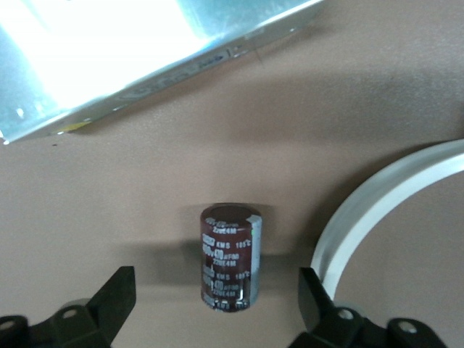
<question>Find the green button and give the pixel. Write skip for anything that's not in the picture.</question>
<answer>skip</answer>
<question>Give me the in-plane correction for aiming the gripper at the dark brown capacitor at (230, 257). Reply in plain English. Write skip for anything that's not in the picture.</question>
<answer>To face the dark brown capacitor at (230, 257) head-on, the hand should translate 0.008 m right and 0.028 m up.</answer>
